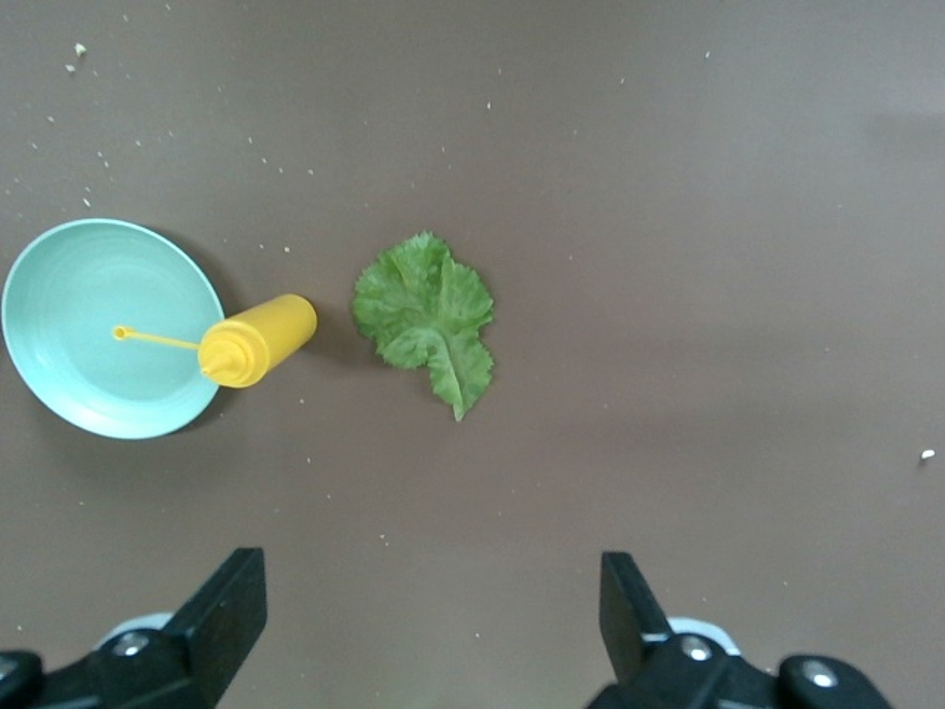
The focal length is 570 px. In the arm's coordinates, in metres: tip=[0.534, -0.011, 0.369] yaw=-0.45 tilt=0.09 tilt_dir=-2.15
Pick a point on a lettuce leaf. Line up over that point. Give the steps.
Lettuce leaf: at (421, 303)
Spot straight below the gripper: (465, 339)
Offset right in the image ≈ -0.039 m
Offset up in the image ≈ 0.033 m
Image right, in the arm's axes = (cos(yaw), sin(yaw)) = (cos(-0.45), sin(-0.45)) = (0.900, -0.435)
Image up, in the arm's axes = (-sin(yaw), cos(yaw)) = (0.435, 0.900)
Move = offset right × image right + offset up × image up = -0.039 × (0.900, -0.435) + 0.033 × (0.435, 0.900) = (-0.021, 0.047) m
Goal = tip + move = (0.534, -0.011) + (-0.021, 0.047) = (0.513, 0.036) m
Distance to move = √((-0.021)² + 0.047²) = 0.051 m
Already lined up (within 0.02 m)? 0.051 ≥ 0.02, so no
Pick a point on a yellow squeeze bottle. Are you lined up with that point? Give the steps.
Yellow squeeze bottle: at (247, 343)
Spot straight below the gripper: (465, 339)
Offset right in the image ≈ -0.143 m
Offset up in the image ≈ 0.024 m
Image right, in the arm's axes = (cos(yaw), sin(yaw)) = (cos(-0.45), sin(-0.45)) = (0.900, -0.435)
Image up, in the arm's axes = (-sin(yaw), cos(yaw)) = (0.435, 0.900)
Move = offset right × image right + offset up × image up = -0.143 × (0.900, -0.435) + 0.024 × (0.435, 0.900) = (-0.118, 0.084) m
Goal = tip + move = (0.534, -0.011) + (-0.118, 0.084) = (0.416, 0.073) m
Distance to move = √((-0.118)² + 0.084²) = 0.145 m
Lined up (within 0.02 m)? 0.145 ≥ 0.02, so no
